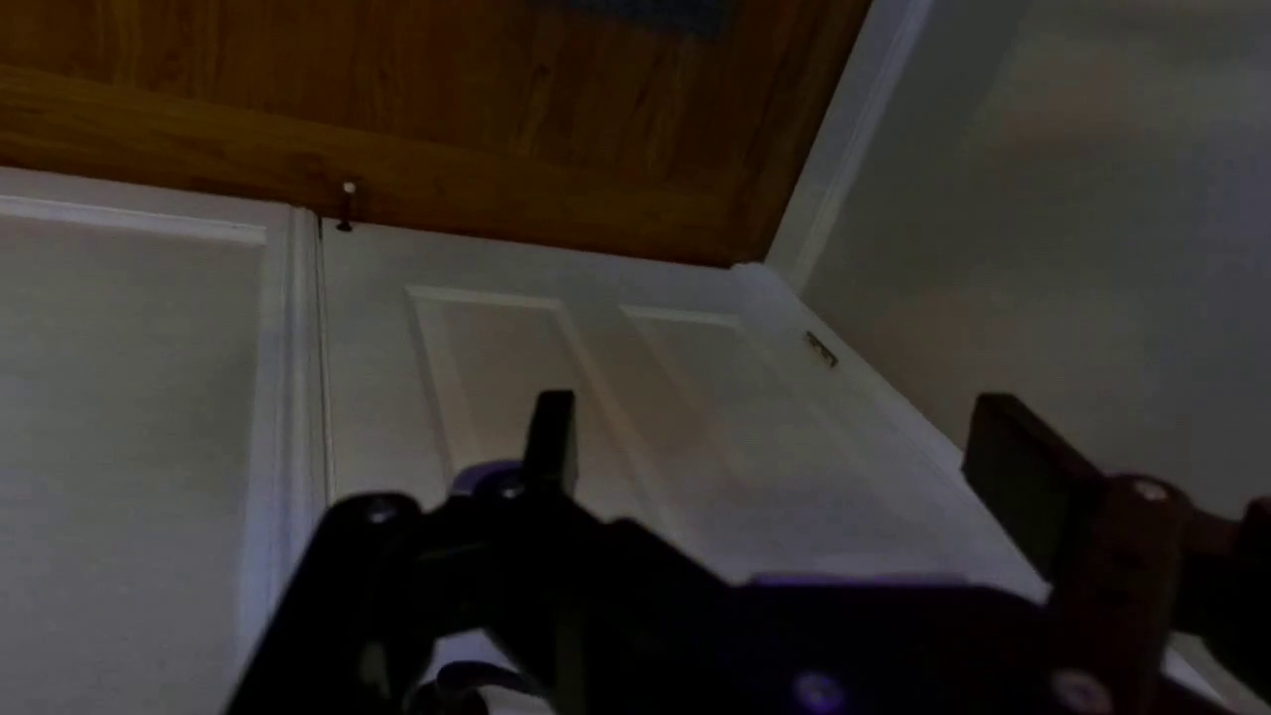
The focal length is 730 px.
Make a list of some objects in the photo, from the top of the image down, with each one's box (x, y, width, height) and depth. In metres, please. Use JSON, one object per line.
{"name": "brown wooden door", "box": [0, 0, 867, 264], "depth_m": 1.294}
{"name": "white panel door", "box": [324, 225, 660, 354], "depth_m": 0.989}

